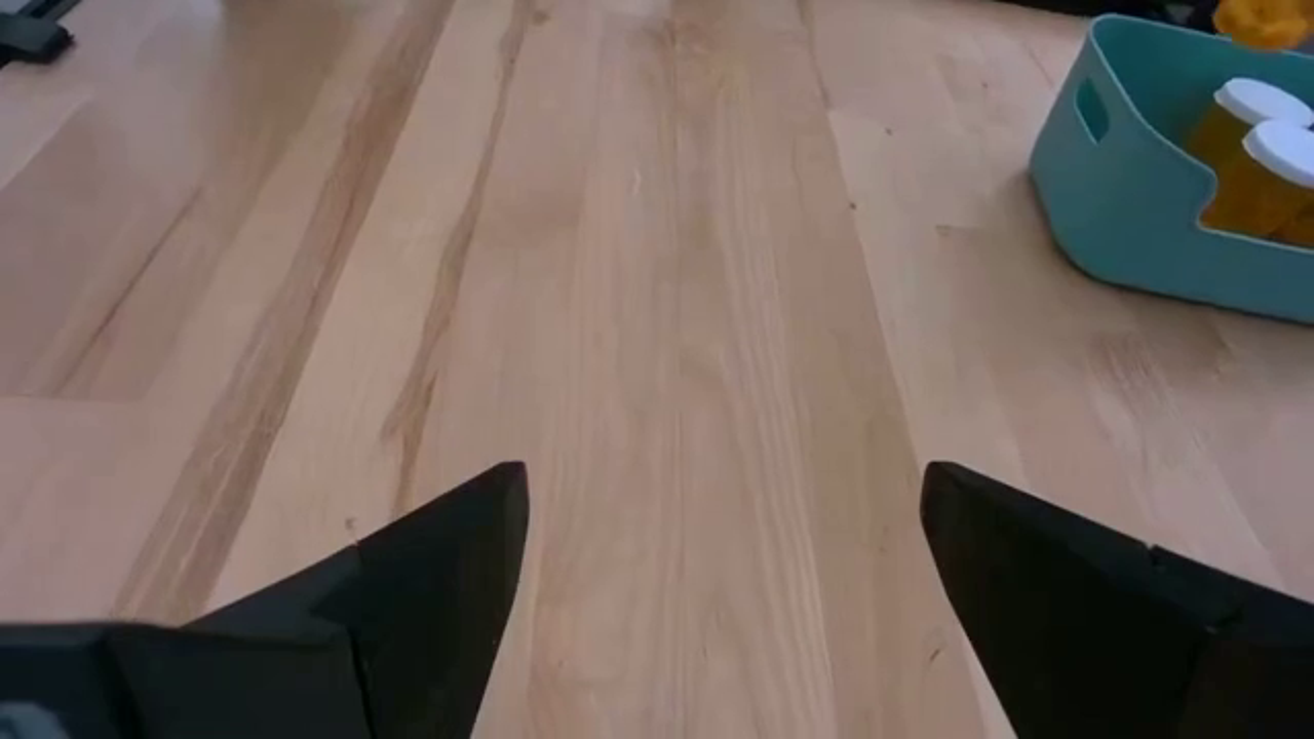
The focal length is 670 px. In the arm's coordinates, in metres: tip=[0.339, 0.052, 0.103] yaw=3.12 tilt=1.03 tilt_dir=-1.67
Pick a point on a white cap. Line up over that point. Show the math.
White cap: at (1261, 103)
Spot straight below the gripper: (647, 670)
Offset right in the image ≈ 0.309 m
Offset up in the image ≈ 0.271 m
Image right, in the arm's axes = (cos(yaw), sin(yaw)) = (cos(3.12), sin(3.12)) = (-1.000, 0.022)
Image up, in the arm's axes = (-sin(yaw), cos(yaw)) = (-0.022, -1.000)
Move = offset right × image right + offset up × image up = 0.309 × (-1.000, 0.022) + 0.271 × (-0.022, -1.000) = (-0.315, -0.264) m
Goal = tip + move = (0.339, 0.052) + (-0.315, -0.264) = (0.024, -0.212) m
Length of the move = √((-0.315)² + (-0.264)²) = 0.411 m
Lined up to begin with (within 0.02 m)? 0.411 ≥ 0.02, so no
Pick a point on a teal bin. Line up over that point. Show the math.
Teal bin: at (1124, 187)
Spot straight below the gripper: (647, 670)
Offset right in the image ≈ 0.213 m
Offset up in the image ≈ 0.205 m
Image right, in the arm's axes = (cos(yaw), sin(yaw)) = (cos(3.12), sin(3.12)) = (-1.000, 0.022)
Image up, in the arm's axes = (-sin(yaw), cos(yaw)) = (-0.022, -1.000)
Move = offset right × image right + offset up × image up = 0.213 × (-1.000, 0.022) + 0.205 × (-0.022, -1.000) = (-0.218, -0.200) m
Goal = tip + move = (0.339, 0.052) + (-0.218, -0.200) = (0.121, -0.148) m
Length of the move = √((-0.218)² + (-0.200)²) = 0.296 m
Lined up to begin with (within 0.02 m)? 0.296 ≥ 0.02, so no
